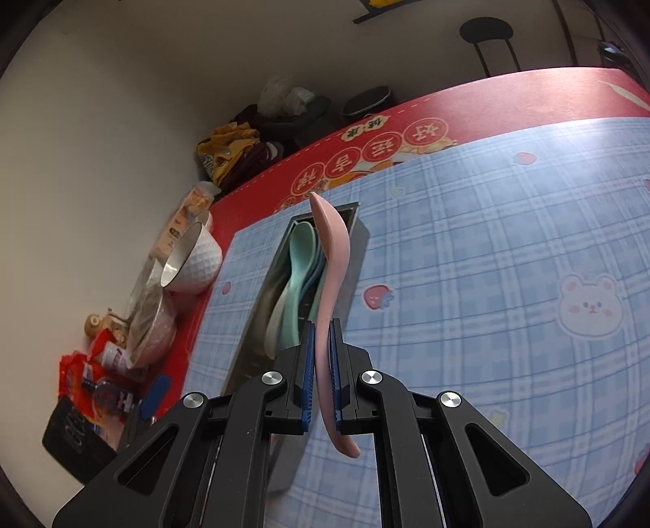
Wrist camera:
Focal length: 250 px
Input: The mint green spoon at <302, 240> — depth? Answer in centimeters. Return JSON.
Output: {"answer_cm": 27.2}
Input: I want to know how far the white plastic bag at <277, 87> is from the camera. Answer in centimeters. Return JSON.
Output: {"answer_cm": 79.4}
